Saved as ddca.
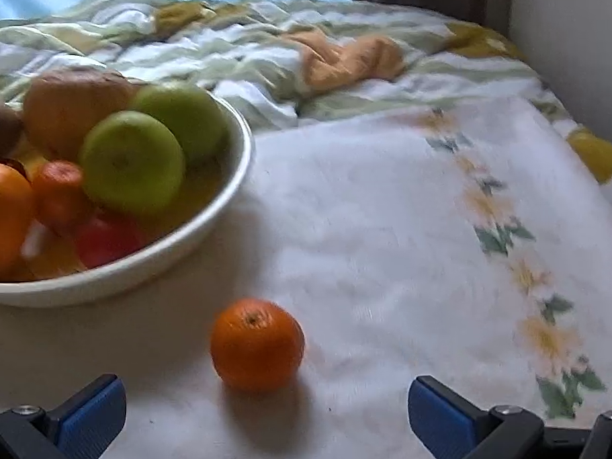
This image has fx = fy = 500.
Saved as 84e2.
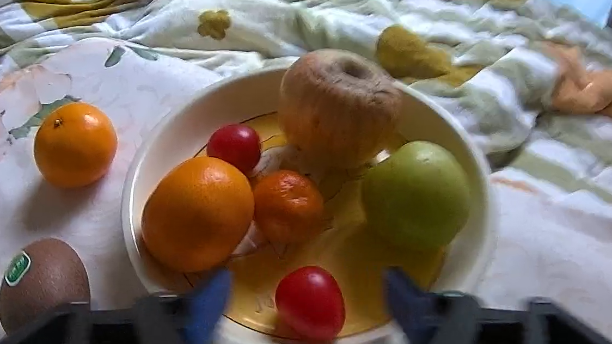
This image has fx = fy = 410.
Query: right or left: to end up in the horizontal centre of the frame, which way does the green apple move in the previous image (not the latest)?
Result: Right
